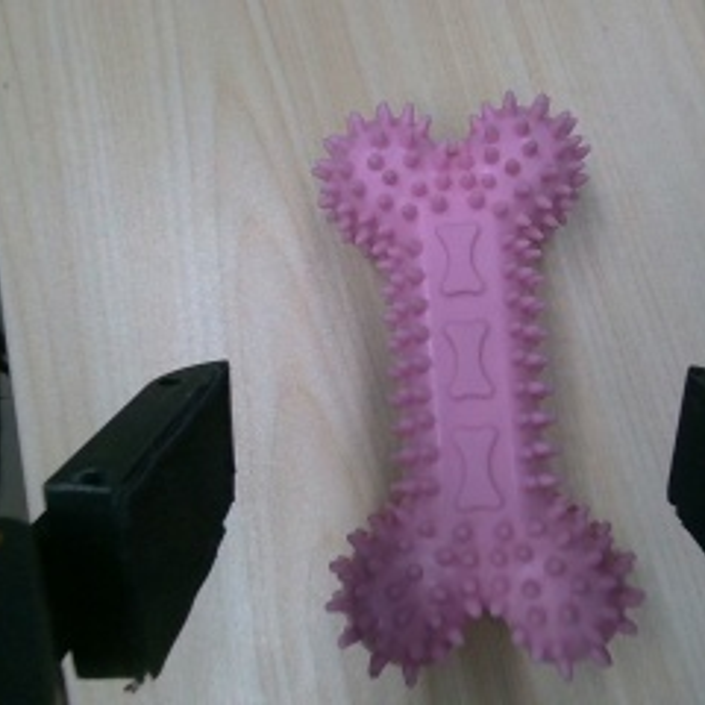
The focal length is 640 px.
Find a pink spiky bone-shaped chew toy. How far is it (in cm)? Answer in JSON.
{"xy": [480, 544], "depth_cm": 11.7}
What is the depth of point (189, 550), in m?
0.080
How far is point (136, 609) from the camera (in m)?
0.068
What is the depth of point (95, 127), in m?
0.172
